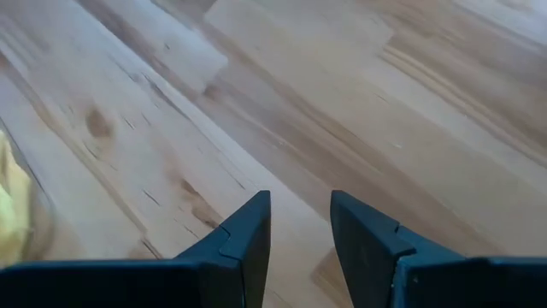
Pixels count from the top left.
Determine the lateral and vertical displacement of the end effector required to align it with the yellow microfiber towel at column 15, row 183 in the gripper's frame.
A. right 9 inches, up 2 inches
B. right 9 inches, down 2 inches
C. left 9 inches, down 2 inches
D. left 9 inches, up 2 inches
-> C
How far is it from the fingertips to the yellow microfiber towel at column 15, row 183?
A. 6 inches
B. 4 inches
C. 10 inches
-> C
